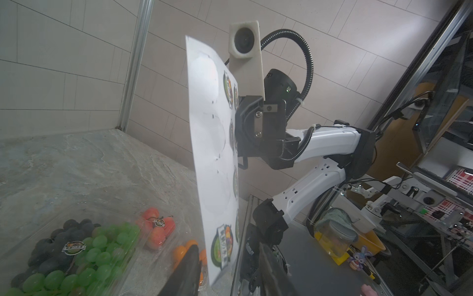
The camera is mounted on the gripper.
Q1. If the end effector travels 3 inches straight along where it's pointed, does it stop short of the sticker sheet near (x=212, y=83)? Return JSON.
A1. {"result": false}

